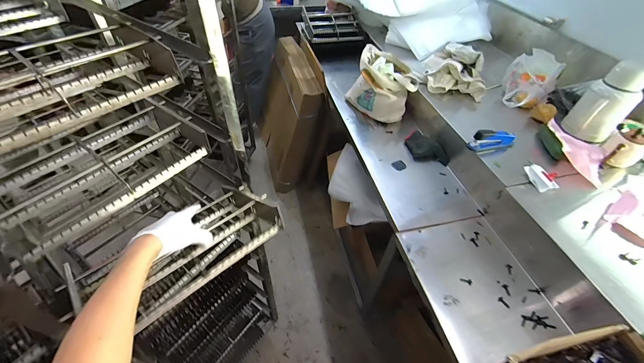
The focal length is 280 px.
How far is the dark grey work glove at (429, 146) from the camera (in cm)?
107.6
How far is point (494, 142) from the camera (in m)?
0.881
